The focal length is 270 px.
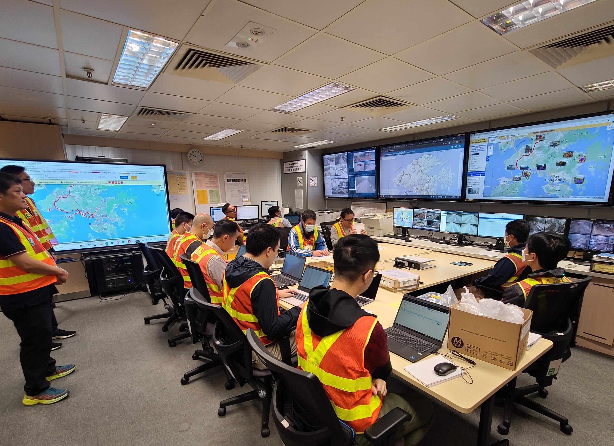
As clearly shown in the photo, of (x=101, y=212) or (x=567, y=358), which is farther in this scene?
(x=101, y=212)

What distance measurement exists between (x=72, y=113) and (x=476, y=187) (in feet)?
18.5

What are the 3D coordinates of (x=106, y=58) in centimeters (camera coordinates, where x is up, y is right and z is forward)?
(120, -148, 196)

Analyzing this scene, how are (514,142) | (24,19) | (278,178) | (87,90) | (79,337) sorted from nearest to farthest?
(24,19)
(87,90)
(79,337)
(514,142)
(278,178)

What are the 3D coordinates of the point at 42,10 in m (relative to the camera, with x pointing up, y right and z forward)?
(1.12, -1.40, 1.41)

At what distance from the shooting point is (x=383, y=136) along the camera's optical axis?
5.31m

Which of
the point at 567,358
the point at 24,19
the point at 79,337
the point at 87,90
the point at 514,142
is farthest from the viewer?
the point at 514,142

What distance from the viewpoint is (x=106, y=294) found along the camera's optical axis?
166 inches

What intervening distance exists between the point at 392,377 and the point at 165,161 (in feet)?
18.2

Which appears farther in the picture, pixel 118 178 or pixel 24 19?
pixel 118 178

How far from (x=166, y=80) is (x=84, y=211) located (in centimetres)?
284

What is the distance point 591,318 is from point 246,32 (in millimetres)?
3989

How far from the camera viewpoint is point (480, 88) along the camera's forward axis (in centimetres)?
275

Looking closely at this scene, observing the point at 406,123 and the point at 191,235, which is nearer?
the point at 191,235

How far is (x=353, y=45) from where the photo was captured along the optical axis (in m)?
1.89

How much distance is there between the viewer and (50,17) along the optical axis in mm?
1469

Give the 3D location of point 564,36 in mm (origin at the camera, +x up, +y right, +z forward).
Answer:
(1217, 1681, 1838)

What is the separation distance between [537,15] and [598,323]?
113 inches

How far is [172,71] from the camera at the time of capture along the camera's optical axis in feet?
7.24

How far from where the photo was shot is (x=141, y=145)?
513cm

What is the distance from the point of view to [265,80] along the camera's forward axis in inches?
95.6

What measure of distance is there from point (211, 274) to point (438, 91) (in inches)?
111

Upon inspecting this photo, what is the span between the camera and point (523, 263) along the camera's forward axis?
2.41 metres
